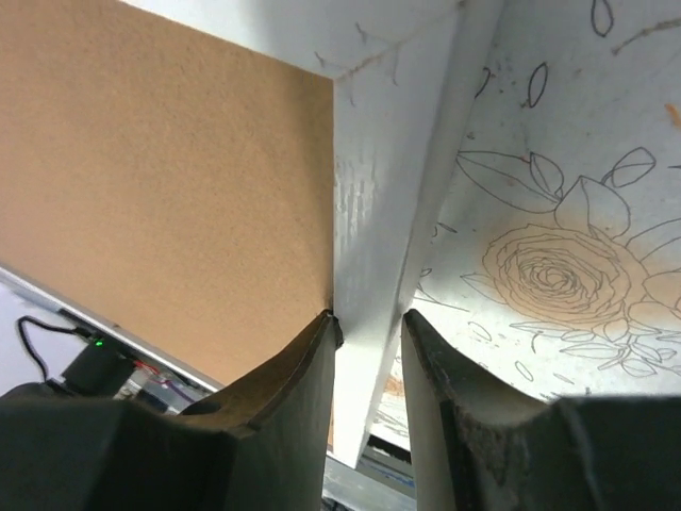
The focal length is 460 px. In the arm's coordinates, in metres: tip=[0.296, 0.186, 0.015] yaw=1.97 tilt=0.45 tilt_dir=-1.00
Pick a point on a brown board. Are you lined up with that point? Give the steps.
Brown board: pixel (122, 141)
Spot straight below the gripper: (367, 317)
Offset right in the image ≈ -0.085 m
Offset up in the image ≈ 0.039 m
Image right, in the arm's axes = (cos(yaw), sin(yaw)) = (cos(1.97), sin(1.97)) = (-0.389, 0.921)
Image up, in the arm's axes = (-sin(yaw), cos(yaw)) = (-0.921, -0.389)
Move = offset right × image right + offset up × image up = -0.085 × (-0.389, 0.921) + 0.039 × (-0.921, -0.389) = (-0.003, -0.093) m
Goal = tip + move = (0.296, 0.186) + (-0.003, -0.093) = (0.293, 0.093) m
Length of the move = √((-0.003)² + (-0.093)²) = 0.093 m
Lined up (within 0.02 m)? 0.093 ≥ 0.02, so no
